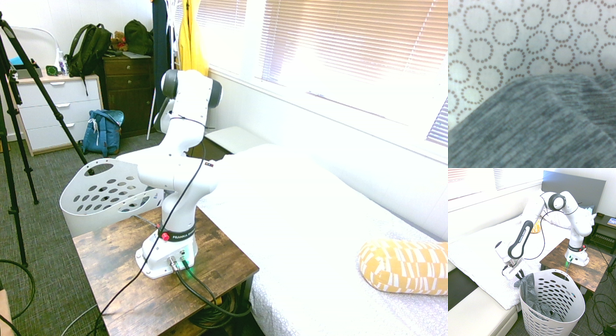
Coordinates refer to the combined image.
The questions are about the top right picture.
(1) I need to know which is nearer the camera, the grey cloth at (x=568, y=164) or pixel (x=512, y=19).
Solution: The grey cloth at (x=568, y=164).
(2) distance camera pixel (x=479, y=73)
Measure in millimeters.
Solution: 181mm.
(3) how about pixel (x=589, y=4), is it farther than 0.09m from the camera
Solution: Yes.
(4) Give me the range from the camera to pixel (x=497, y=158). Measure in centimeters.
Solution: 14.6cm.
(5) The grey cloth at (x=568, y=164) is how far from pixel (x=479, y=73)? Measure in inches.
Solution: 2.6in.
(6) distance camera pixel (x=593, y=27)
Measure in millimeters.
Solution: 186mm.
